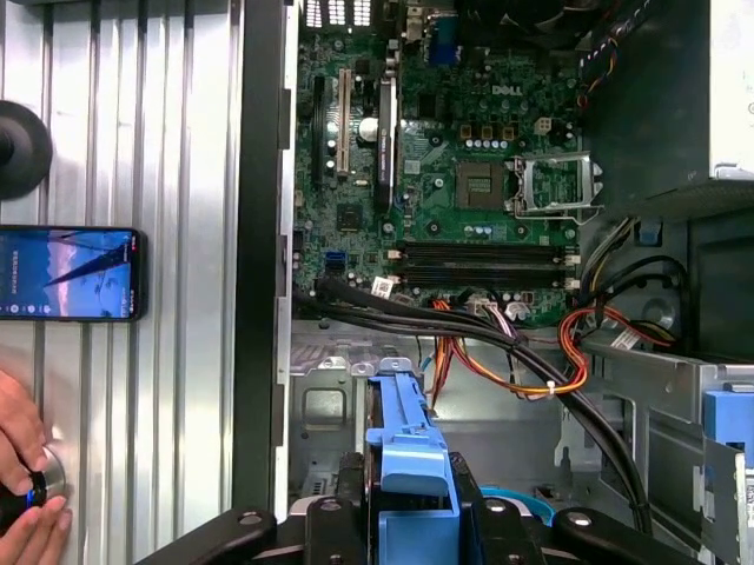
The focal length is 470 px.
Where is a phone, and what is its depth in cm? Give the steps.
Location: (61, 273)
Edges: (71, 320), (73, 227)
Apparent span = sqrt((73 - 71)^2 + (320 - 227)^2) = 93 px
Real span: about 7.7 cm
Distance from the camera = focal length * real span / apparent span = 470 * 7.7 / 93 = 38.9 cm
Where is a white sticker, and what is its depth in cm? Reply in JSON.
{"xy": [383, 285], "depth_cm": 32.2}
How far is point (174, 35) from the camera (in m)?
0.402
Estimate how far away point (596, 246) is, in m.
0.408
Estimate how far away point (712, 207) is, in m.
0.341
